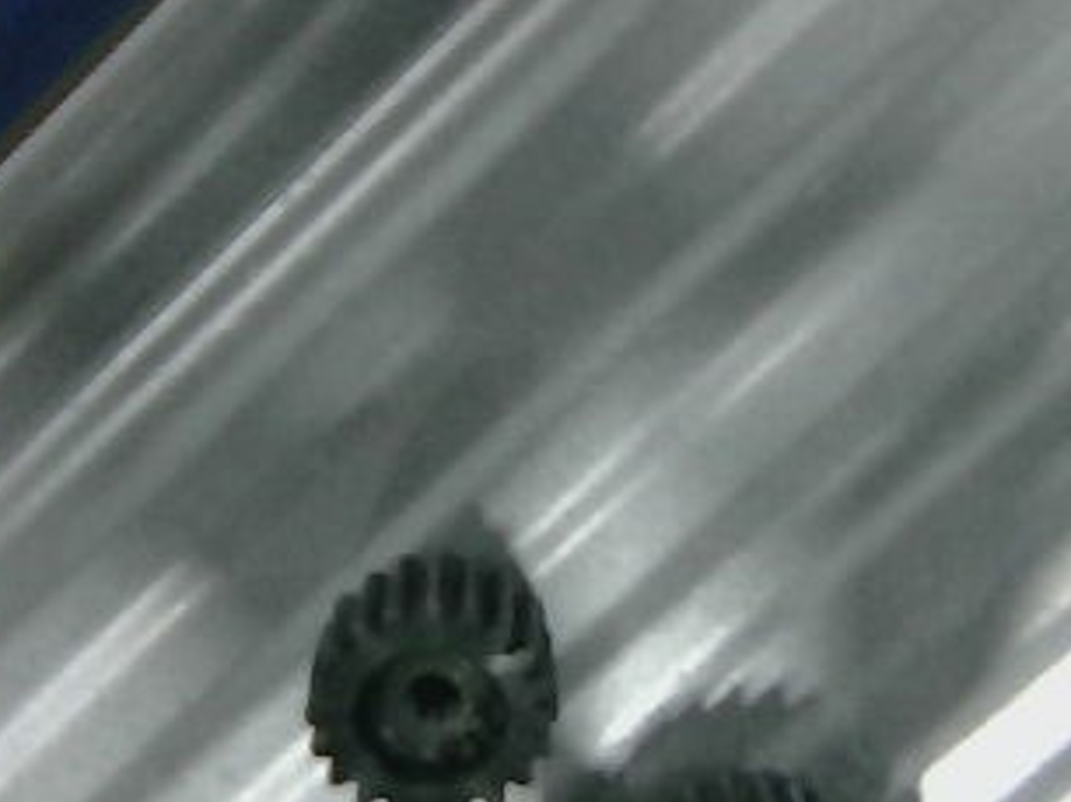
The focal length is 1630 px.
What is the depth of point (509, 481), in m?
0.146
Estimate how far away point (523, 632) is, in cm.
14.1
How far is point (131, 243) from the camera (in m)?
0.139
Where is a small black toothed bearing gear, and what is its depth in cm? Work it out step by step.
Pixel: (432, 705)
Edges: (313, 688), (554, 688)
Size in pixels = 554 - 313 = 241 px
Real size ~ 2.0 cm
Distance from the camera = focal length * real size / size in pixels = 1630 * 2.0 / 241 = 13.5 cm
